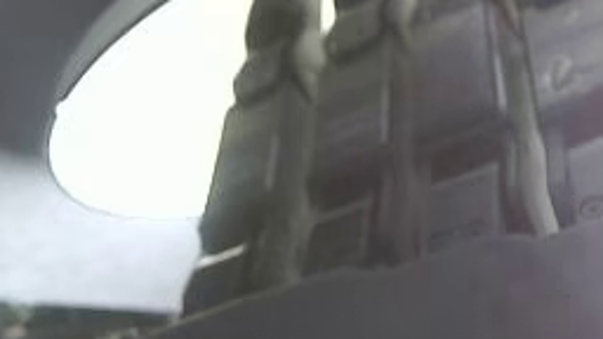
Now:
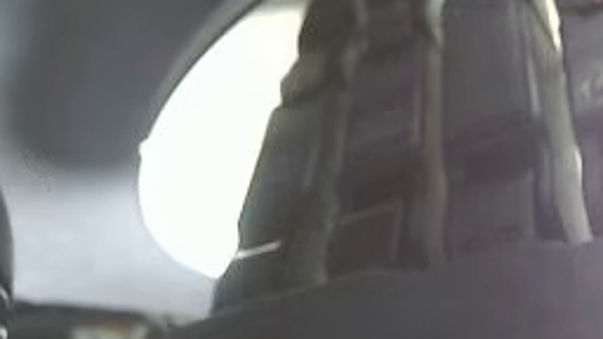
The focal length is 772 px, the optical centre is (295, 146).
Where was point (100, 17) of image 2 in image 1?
[31, 3]
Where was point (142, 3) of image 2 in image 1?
out of view
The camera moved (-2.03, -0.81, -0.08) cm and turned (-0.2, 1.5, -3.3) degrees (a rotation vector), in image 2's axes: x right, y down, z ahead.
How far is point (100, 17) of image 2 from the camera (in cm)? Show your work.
In image 1: (31, 3)
Lens distortion: small
With the camera's turn undone = (31, 3) rotated by (0.2, -1.5, 3.3) degrees = (17, -17)
Disparity in x = 17 − 100 = -83 px
Pixels from centre = 17 − 295 = -278 px
Depth = (focal length × move right − pixels from centre × move ahead) / disparity = (772 × (-2.03) − (-278) × (-0.08)) / (-83) = (-1567.16 − 22.24) / (-83) = -1589.4 / (-83) = 19.1 cm
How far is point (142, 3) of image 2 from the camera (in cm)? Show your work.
In image 1: out of view, so can't triangulate
Estimated depth ≈ 19.4 cm
